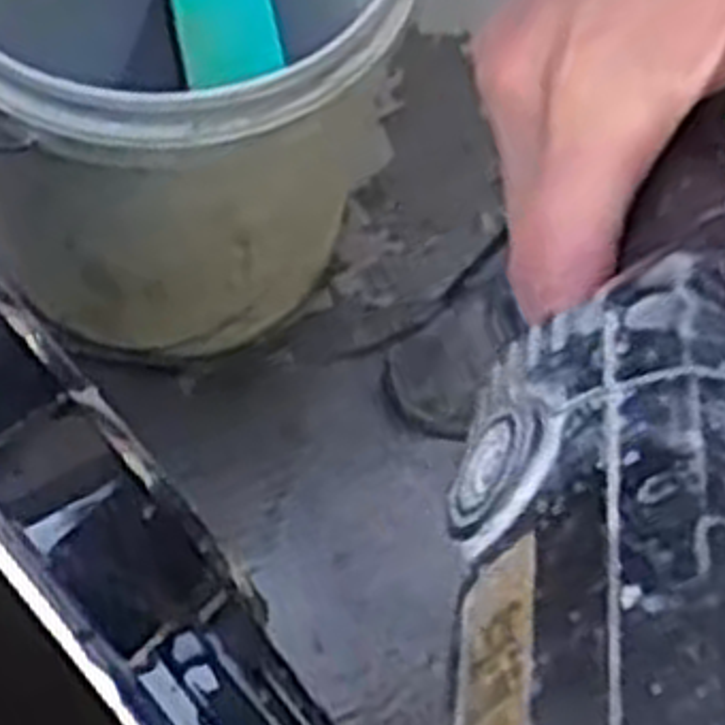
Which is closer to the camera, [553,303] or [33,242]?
[553,303]

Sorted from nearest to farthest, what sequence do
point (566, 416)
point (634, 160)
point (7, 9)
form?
point (566, 416)
point (634, 160)
point (7, 9)

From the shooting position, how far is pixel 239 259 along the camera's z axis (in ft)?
3.66

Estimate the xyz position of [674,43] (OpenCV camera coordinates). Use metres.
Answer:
(0.065, -0.067, 0.334)

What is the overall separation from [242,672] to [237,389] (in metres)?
0.80

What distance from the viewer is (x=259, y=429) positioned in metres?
1.24

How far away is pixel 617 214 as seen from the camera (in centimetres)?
34.1

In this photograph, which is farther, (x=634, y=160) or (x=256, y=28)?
(x=256, y=28)

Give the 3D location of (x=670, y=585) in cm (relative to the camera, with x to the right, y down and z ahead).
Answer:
(4.4, 3.2, 23.7)

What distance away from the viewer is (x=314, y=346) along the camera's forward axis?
49.71 inches

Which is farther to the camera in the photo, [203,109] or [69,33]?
[69,33]

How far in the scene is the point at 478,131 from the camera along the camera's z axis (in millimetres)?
1398

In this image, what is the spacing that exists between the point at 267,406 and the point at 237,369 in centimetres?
3.8

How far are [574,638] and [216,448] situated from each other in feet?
3.27

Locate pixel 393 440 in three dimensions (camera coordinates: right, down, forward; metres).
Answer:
(0.023, 0.060, 1.248)

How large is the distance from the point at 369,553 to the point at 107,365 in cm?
25.1

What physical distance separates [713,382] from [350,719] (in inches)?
34.96

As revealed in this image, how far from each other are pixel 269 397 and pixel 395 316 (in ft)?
0.44

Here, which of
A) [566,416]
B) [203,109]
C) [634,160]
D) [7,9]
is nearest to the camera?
[566,416]

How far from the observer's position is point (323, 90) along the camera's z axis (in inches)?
36.62

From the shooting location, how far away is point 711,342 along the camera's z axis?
276mm

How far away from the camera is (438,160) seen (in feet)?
4.56

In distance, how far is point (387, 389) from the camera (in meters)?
1.26
